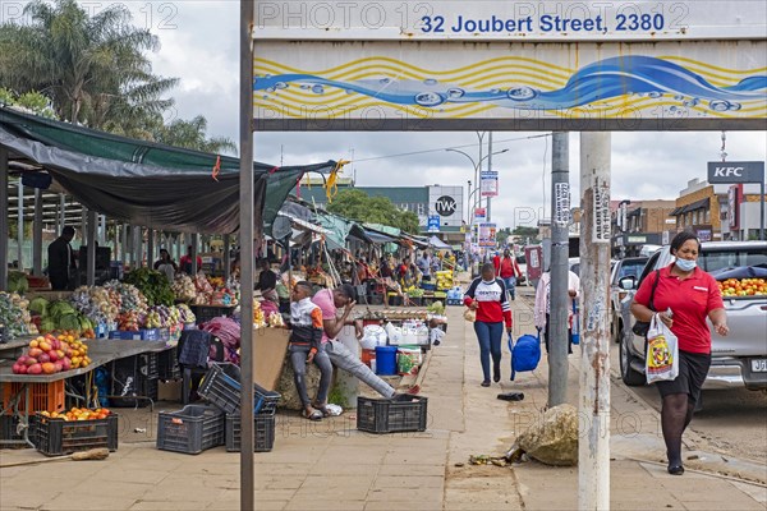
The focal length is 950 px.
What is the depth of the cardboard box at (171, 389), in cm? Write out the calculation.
Endpoints: (157, 391), (182, 391)
Physical span ≈ 29.8 cm
Span in the image = 182 - 157 = 25 px
Distance from the camera = focal length * physical span / span in the image = 950 * 29.8 / 25 = 1132.4 cm
